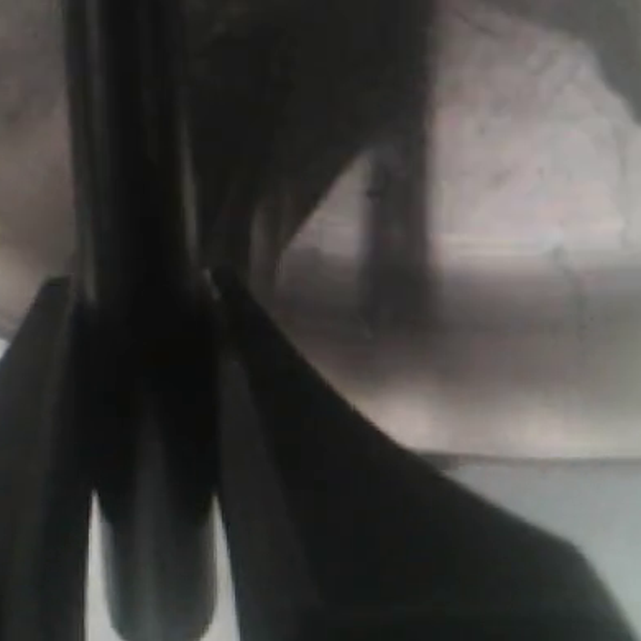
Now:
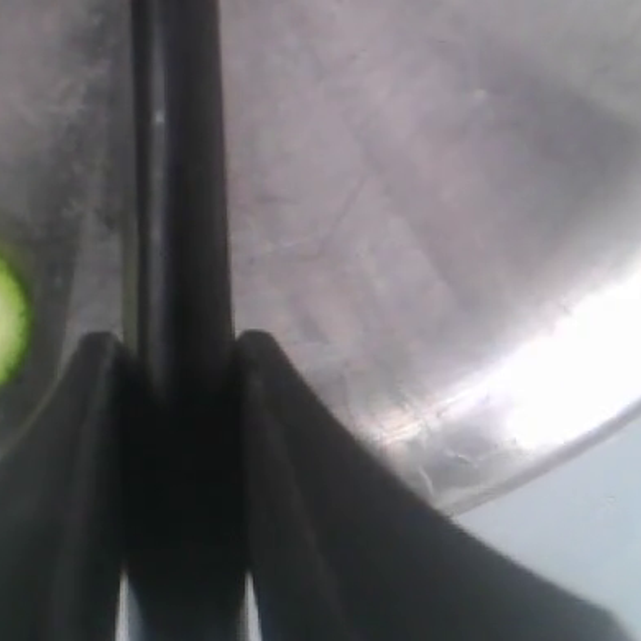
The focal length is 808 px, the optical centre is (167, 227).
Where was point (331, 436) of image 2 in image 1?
on the gripper
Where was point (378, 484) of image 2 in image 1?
on the gripper
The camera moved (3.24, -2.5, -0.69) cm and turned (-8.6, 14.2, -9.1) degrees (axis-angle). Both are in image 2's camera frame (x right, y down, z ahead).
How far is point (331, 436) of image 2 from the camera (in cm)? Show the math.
In image 1: it moves with the camera, so can't triangulate
Estimated depth ≈ 8.8 cm
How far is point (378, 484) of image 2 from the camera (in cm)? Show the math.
In image 1: it moves with the camera, so can't triangulate
Estimated depth ≈ 7.8 cm
